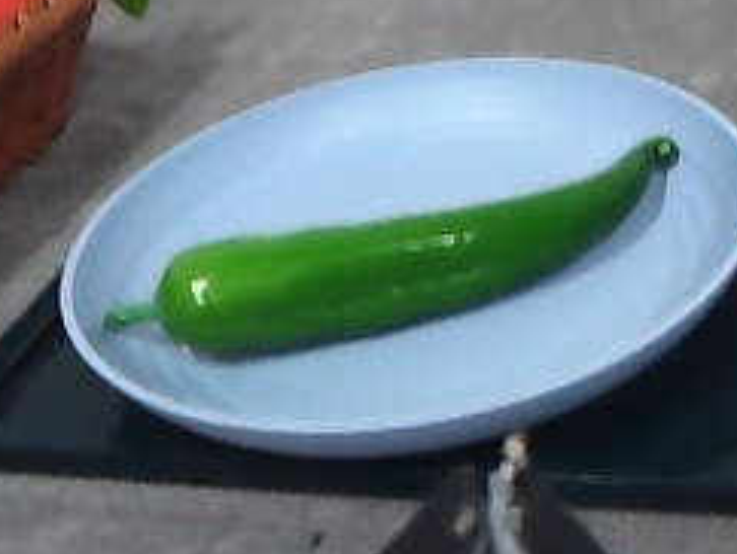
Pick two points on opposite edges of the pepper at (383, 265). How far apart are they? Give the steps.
Actual size: about 15.0 cm
Opposite edges: (121, 328), (631, 207)
Size in pixels = sqrt((631 - 121)^2 + (328 - 207)^2) = 524 px
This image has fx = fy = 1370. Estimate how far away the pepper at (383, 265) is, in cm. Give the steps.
Depth = focal length * actual size / size in pixels = 1370 * 15.0 / 524 = 39.2 cm
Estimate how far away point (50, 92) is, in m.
0.523
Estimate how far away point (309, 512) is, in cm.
33.6
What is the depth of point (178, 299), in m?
0.367
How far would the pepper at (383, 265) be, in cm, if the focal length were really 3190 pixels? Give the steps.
Depth = focal length * actual size / size in pixels = 3190 * 15.0 / 524 = 91.3 cm
